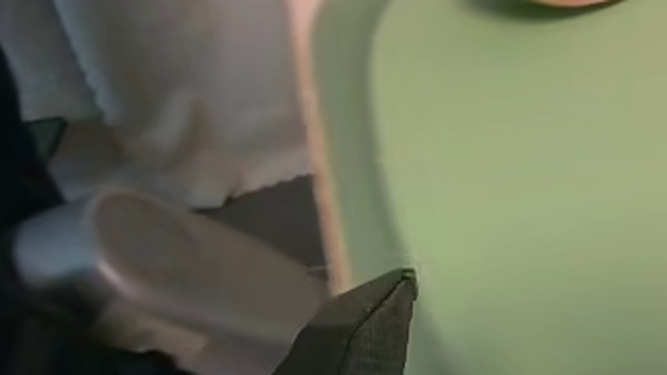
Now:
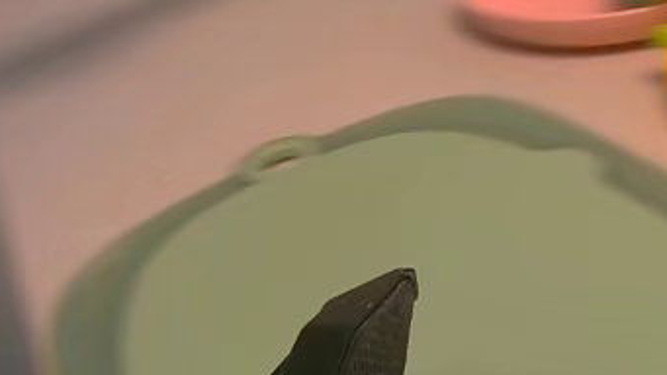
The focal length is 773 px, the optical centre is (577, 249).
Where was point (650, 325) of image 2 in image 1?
out of view
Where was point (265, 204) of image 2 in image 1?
out of view
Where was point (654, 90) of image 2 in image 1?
out of view
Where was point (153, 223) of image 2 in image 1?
out of view
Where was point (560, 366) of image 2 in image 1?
out of view
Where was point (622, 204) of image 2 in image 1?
out of view
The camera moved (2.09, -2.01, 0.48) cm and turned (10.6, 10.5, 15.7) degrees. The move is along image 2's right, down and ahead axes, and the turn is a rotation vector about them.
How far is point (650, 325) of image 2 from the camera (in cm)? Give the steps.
Match in image 1: out of view, so can't triangulate
Estimated depth ≈ 22.7 cm
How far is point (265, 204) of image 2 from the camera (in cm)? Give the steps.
Match in image 1: out of view, so can't triangulate
Estimated depth ≈ 30.4 cm
